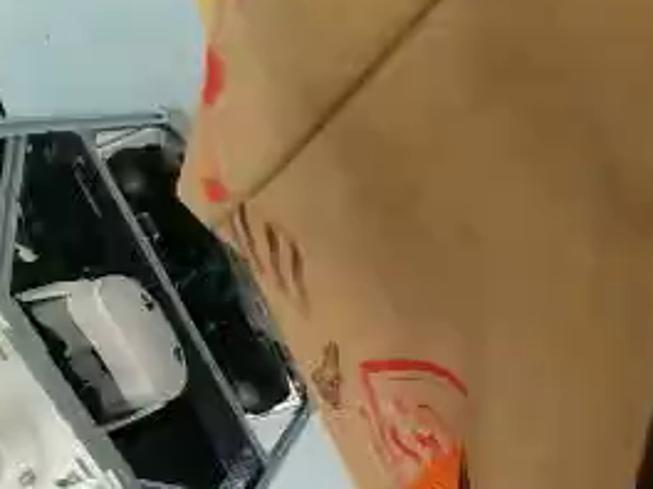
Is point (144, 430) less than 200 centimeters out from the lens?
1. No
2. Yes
2
